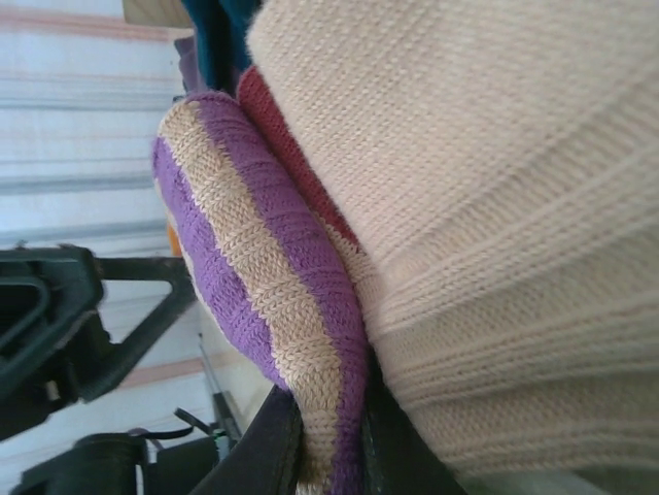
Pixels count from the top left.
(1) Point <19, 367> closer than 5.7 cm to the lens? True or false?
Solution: False.
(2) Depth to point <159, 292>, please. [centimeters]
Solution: It's 62.5 cm away.
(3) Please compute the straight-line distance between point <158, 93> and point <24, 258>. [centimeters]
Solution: About 57.0 cm, straight-line.
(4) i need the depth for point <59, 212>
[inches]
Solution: That's 22.4 in.
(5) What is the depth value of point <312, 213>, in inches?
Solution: Looks like 3.5 in.
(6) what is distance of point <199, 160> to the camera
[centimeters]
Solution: 8.6 cm.
